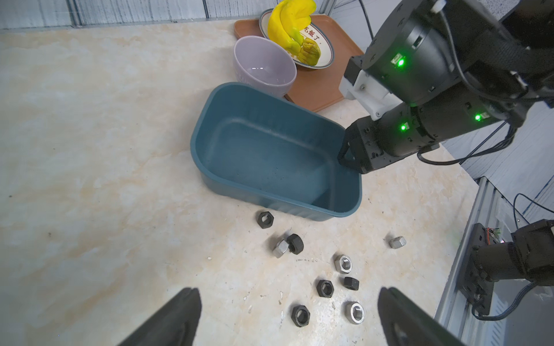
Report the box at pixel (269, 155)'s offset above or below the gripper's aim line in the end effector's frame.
down 2.3 cm
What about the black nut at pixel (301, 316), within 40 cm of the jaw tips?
yes
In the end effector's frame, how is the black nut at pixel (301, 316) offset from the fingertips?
right 2.3 cm, then down 16.8 cm, then forward 8.7 cm
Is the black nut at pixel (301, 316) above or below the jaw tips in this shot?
below
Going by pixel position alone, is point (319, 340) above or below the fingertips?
below
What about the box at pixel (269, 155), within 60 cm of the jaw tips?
yes
